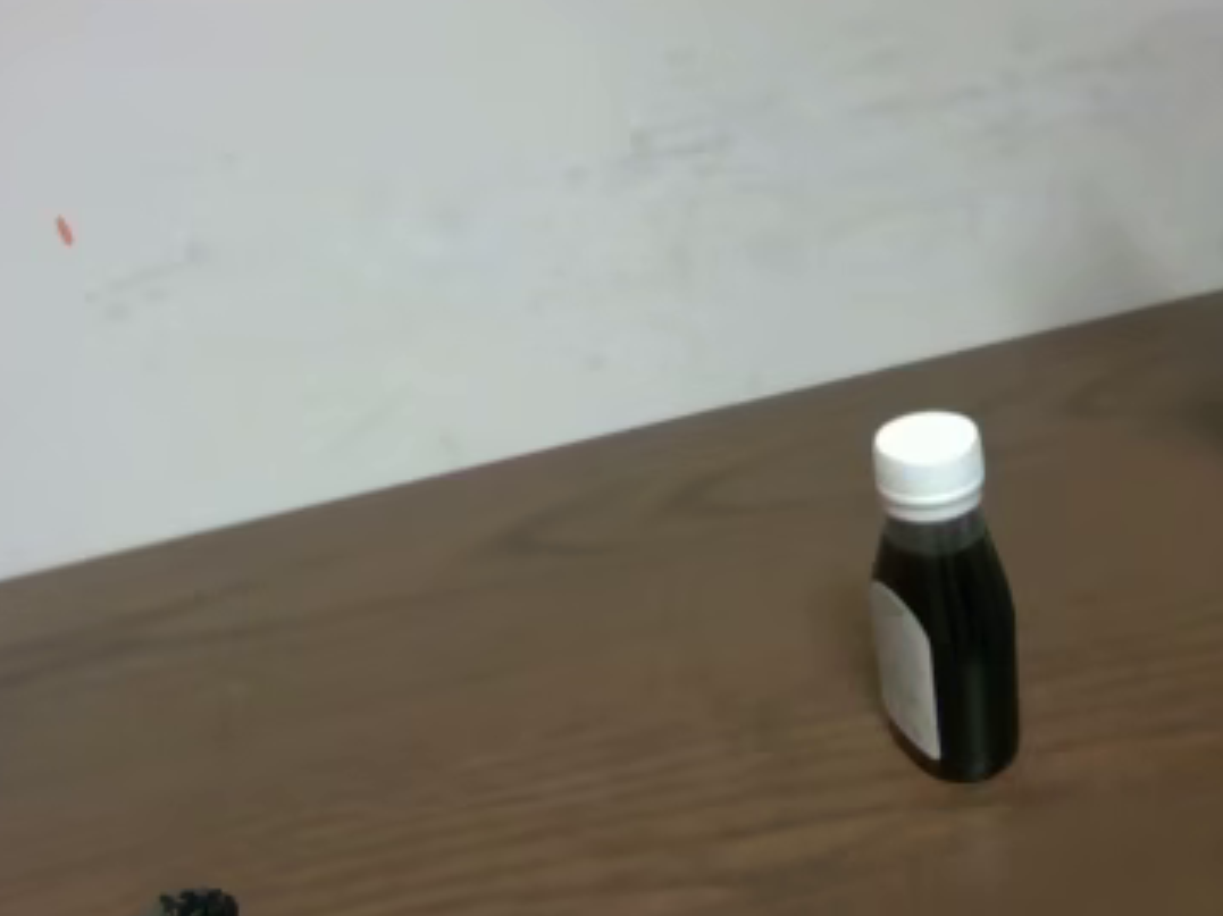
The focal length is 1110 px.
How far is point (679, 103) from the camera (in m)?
0.54
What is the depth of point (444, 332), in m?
0.57
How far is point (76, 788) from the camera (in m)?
0.42
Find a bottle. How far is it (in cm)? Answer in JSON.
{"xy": [938, 597], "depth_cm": 31.3}
